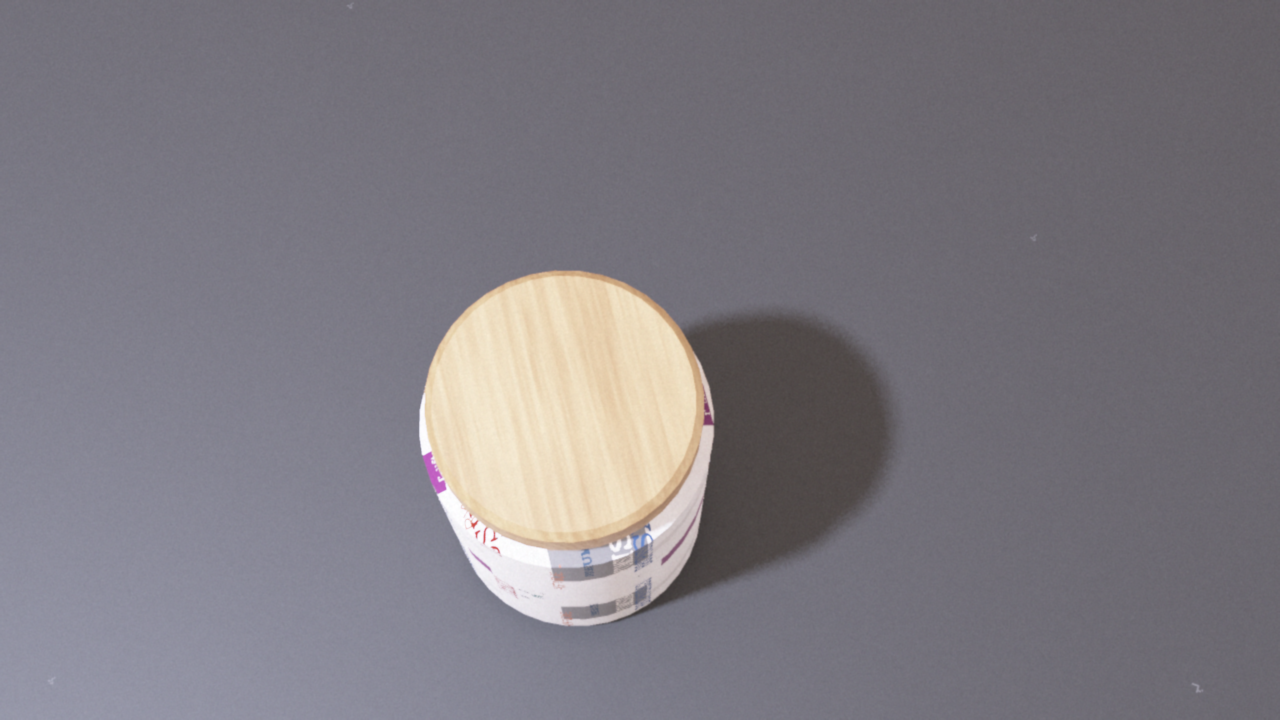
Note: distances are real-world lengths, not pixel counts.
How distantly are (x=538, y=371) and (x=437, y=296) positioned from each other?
0.143 m

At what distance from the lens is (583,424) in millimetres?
457

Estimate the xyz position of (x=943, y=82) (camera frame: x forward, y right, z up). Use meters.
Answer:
(0.616, 0.095, 0.087)

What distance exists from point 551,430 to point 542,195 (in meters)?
0.164

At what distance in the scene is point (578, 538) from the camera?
0.451 m

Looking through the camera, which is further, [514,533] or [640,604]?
[640,604]

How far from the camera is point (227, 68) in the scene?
617 mm

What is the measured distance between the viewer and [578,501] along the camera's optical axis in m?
0.452

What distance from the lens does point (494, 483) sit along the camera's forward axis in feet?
1.487

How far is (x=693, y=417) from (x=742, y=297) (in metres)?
0.144

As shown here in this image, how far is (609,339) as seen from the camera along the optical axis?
0.463m

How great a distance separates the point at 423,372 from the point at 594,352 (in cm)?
14.0

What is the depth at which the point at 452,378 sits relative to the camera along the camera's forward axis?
18.11 inches

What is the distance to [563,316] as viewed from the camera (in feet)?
1.523

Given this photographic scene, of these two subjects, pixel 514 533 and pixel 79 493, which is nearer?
pixel 514 533

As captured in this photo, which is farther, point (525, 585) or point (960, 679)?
point (960, 679)

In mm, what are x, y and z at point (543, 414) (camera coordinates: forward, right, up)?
(458, -22, -13)
